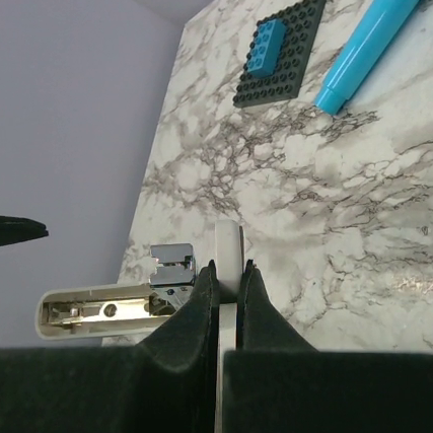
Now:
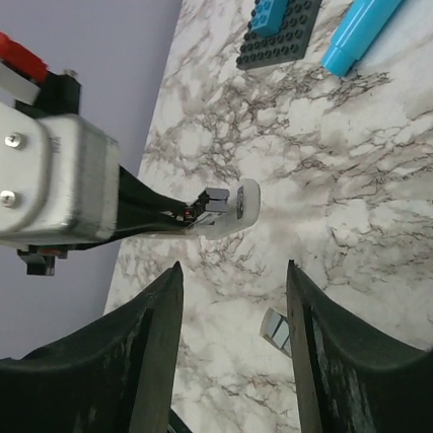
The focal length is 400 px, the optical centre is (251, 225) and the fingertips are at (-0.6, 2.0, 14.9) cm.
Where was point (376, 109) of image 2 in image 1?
[367, 144]
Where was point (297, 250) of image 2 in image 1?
[295, 277]
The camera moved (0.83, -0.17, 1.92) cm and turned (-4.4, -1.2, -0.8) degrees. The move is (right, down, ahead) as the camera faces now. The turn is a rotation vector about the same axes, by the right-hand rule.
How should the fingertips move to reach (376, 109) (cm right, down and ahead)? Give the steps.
In image 1: (367, 144)
Lens distortion: small
Without the rotation = (367, 144) rotated by (4.4, 1.2, 0.8) degrees = (380, 113)
Parallax in x = 380 − 376 = 4 px, too small to triangulate
Estimated depth ≈ 33.1 cm
Right of the camera ≈ 10.5 cm
Down from the camera ≈ -9.7 cm
Offset = (right, down, depth) − fingertips = (10.5, -9.7, 33.1) − (-0.6, 2.0, 14.9) = (11.1, -11.7, 18.2) cm
Between the fingers? no
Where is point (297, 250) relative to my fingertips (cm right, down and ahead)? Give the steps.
In image 1: (295, 277)
Lens distortion: small
Without the rotation = (295, 277) rotated by (4.4, 1.2, 0.8) degrees = (303, 247)
Parallax in x = 303 − 297 = 6 px, too small to triangulate
Estimated depth ≈ 37.1 cm
Right of the camera = (x − centre x) × depth / focal length = (297 − 251) × 37.1 / 400 = 4.3 cm
Down from the camera = (y − centre y) × depth / focal length = (250 − 225) × 37.1 / 400 = 2.3 cm
Offset = (right, down, depth) − fingertips = (4.3, 2.3, 37.1) − (-0.6, 2.0, 14.9) = (4.9, 0.3, 22.2) cm
Between the fingers? no
